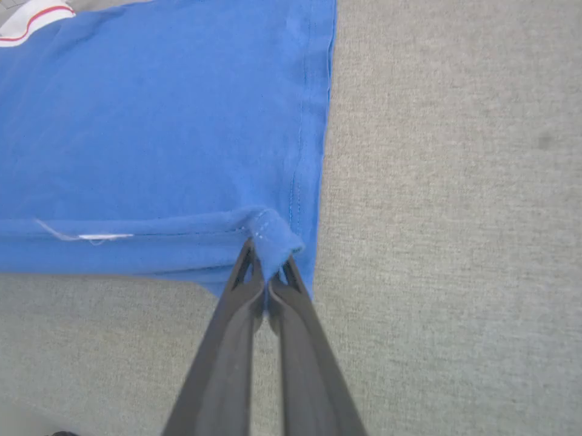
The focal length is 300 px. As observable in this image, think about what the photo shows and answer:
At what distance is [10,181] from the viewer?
22.4 centimetres

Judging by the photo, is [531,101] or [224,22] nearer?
[531,101]

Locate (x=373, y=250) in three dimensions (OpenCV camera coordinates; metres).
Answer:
(0.044, 0.017, 0.169)

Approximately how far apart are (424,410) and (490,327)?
5.0 cm

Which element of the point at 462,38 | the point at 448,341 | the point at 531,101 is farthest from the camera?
the point at 462,38

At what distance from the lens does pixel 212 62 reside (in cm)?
22.9

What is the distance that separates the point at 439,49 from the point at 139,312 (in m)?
0.25

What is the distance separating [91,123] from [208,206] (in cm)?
13.6

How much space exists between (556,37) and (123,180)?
28.9 centimetres

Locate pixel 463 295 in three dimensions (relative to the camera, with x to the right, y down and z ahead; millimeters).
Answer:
(84, 38, 157)

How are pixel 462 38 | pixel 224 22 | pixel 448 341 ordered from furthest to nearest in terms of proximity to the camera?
pixel 224 22
pixel 462 38
pixel 448 341

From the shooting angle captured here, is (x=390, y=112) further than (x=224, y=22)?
No

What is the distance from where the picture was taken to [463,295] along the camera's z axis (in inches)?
6.17

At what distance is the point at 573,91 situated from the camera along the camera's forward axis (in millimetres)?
176

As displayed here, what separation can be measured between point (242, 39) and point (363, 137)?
5.21 inches

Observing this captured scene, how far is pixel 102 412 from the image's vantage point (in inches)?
7.10

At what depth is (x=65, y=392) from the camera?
18.8 centimetres

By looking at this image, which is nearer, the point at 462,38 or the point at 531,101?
the point at 531,101

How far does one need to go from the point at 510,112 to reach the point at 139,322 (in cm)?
25.1

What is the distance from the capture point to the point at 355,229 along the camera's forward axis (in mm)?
173

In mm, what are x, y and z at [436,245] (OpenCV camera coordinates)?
(74, 14, 164)

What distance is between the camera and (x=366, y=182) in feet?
0.59

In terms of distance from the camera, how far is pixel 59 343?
0.19 meters
